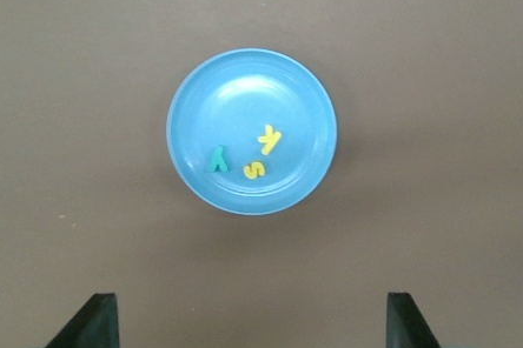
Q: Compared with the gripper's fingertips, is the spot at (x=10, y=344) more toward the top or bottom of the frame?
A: bottom
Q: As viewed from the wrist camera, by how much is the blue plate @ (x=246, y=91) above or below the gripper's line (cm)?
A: up: 7.6 centimetres
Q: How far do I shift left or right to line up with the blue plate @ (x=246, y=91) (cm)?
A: left: 3.3 centimetres
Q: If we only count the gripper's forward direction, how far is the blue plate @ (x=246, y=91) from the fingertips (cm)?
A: around 39.1 centimetres
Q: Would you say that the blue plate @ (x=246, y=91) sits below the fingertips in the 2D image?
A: no
